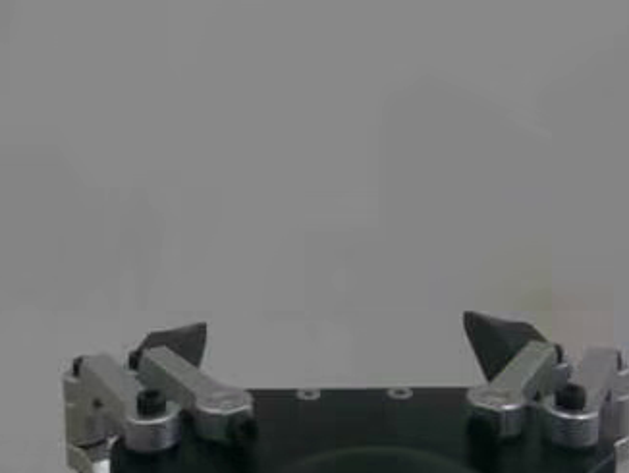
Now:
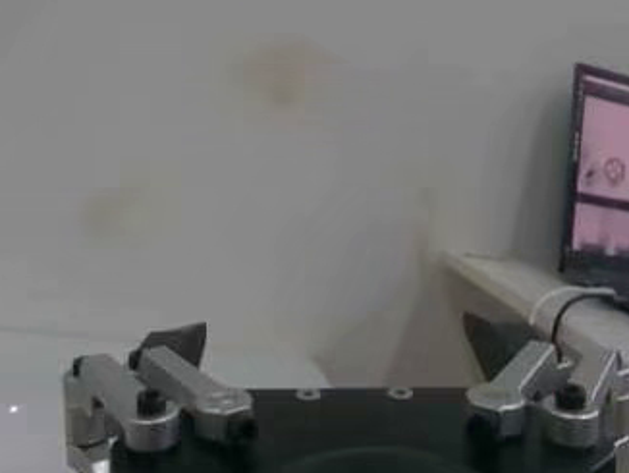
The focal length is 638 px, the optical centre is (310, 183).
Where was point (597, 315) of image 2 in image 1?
out of view
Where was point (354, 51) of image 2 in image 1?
[620, 271]
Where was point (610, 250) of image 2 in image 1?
out of view
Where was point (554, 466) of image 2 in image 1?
on the gripper
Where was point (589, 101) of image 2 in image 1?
out of view
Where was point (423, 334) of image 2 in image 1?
out of view
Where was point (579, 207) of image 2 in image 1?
out of view
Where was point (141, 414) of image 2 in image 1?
on the gripper
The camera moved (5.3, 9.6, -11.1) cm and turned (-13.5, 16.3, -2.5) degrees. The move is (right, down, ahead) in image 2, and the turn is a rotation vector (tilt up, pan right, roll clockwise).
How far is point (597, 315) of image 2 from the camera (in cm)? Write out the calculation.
Same point in image 1: out of view, so can't triangulate
Depth: about 59.4 cm
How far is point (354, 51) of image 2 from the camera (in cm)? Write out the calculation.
Same point in image 1: (620, 271)
Lens distortion: small
Corrected for the turn = (620, 271) rotated by (13.5, -16.3, 2.5) degrees = (416, 126)
Shift in y = 126 - 51 = 75 px
Pixels from centre = 126 - 183 = -57 px
Depth = (focal length * move down - pixels from centre * move ahead) / shift = (638 * 9.6 - (-57) * (-11.1)) / 75 = (6124.8 - 632.7) / 75 = 5492.1 / 75 = 73.2 cm
